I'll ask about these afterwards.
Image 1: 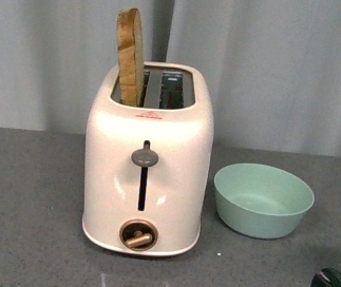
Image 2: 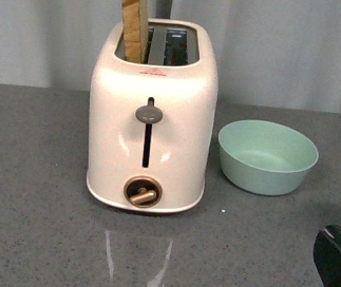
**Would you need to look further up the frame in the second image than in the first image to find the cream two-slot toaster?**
yes

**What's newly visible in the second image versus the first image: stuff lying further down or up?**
down

